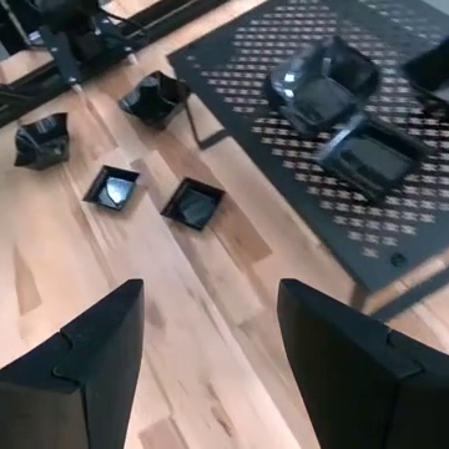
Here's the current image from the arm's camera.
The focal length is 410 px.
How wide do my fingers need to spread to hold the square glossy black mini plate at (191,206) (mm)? 60
